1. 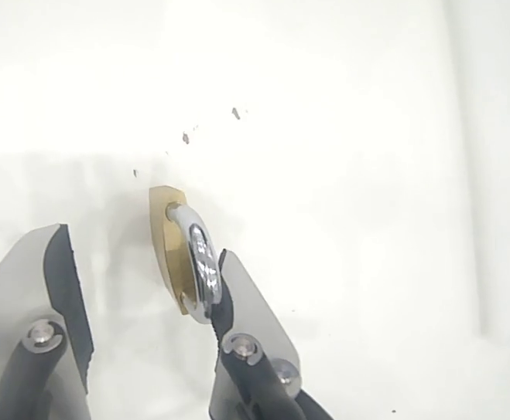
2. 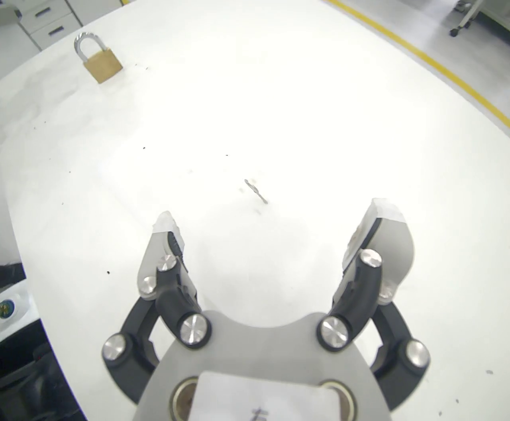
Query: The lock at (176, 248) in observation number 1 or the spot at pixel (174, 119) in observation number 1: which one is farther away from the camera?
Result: The spot at pixel (174, 119) in observation number 1.
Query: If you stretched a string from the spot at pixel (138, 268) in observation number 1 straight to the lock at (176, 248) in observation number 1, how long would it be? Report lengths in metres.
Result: 0.041 m.
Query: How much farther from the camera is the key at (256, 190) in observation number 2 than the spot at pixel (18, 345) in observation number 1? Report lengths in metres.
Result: 0.124 m.
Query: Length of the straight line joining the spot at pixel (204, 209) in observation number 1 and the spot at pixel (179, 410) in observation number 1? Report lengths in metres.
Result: 0.098 m.
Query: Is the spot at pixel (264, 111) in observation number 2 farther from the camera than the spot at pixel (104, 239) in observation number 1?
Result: Yes.
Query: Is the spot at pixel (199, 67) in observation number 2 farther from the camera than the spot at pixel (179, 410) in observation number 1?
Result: Yes.
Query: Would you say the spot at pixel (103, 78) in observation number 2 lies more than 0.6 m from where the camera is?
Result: No.
